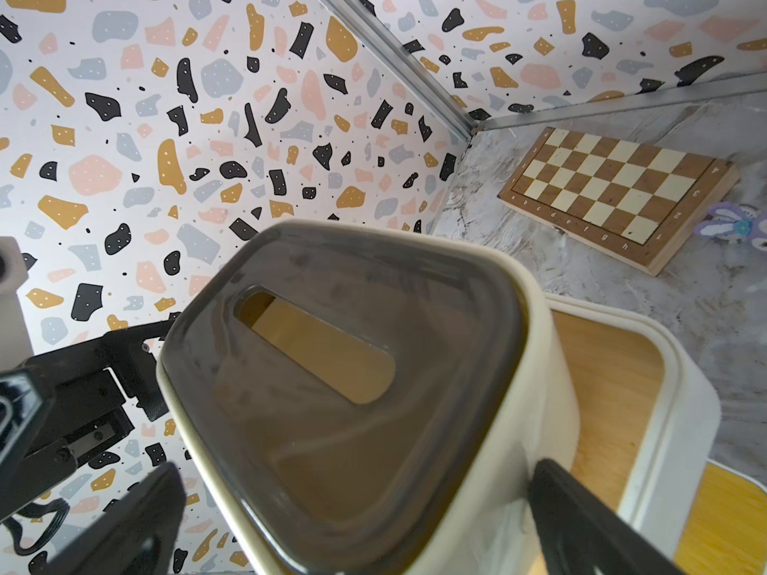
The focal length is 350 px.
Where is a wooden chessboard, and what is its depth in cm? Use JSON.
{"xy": [626, 194], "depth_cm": 41.4}
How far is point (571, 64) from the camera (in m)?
0.509
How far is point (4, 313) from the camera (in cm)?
20.8
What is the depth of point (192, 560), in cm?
70.5
